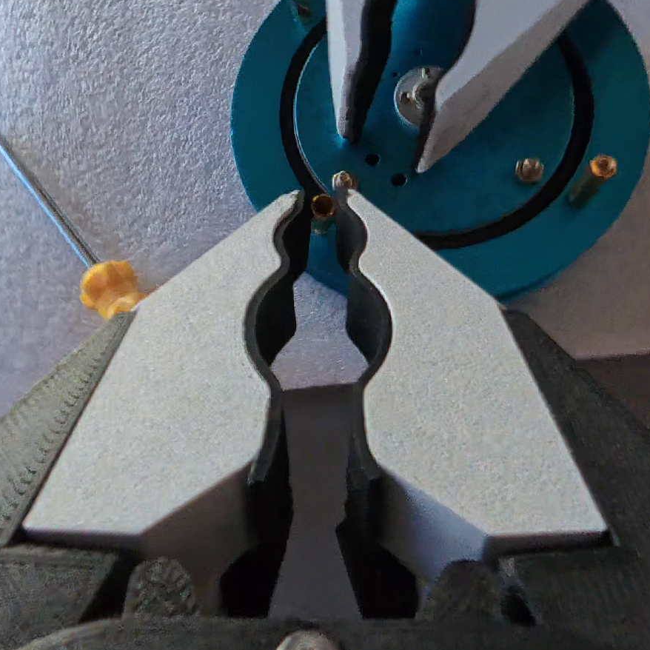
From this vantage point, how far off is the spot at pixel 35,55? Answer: 21.0 cm
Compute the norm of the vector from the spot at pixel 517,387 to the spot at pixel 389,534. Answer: 2.6 cm
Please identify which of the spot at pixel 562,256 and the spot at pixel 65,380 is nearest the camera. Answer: the spot at pixel 65,380
